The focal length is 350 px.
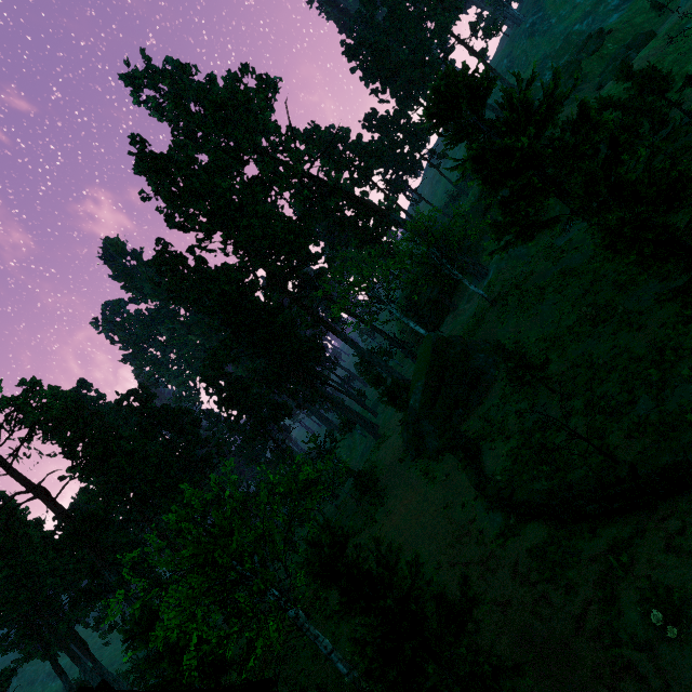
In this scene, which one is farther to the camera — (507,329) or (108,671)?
(108,671)

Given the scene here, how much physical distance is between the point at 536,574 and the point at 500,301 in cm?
2236

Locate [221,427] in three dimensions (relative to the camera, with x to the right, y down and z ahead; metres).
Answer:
(-25.49, 16.66, 70.62)

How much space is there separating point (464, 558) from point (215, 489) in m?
10.8

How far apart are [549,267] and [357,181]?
40985 millimetres

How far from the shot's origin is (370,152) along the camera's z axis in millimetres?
56344

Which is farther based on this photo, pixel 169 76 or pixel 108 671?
pixel 108 671

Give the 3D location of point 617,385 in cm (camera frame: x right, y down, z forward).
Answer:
(1006, 146, 1280)

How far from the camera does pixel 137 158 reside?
130ft

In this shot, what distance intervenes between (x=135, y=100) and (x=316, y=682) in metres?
65.0

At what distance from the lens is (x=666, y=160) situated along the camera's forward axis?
22.3 meters

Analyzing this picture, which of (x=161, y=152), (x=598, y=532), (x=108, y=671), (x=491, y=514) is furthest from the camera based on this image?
(x=108, y=671)

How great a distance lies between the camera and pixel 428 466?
76.9 feet

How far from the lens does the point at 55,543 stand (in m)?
43.7

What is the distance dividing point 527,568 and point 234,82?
57183 mm

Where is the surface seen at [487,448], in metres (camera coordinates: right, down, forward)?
(7.41, 5.37, 18.17)

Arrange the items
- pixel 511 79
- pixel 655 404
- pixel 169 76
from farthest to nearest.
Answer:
pixel 511 79 → pixel 169 76 → pixel 655 404

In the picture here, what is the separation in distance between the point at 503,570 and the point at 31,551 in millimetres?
58672

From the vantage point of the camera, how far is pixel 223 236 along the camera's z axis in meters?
38.6

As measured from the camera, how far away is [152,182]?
39.6 meters

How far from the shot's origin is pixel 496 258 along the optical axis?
1519 inches

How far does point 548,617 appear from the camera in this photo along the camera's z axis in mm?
9242

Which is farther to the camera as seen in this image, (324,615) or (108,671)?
(108,671)
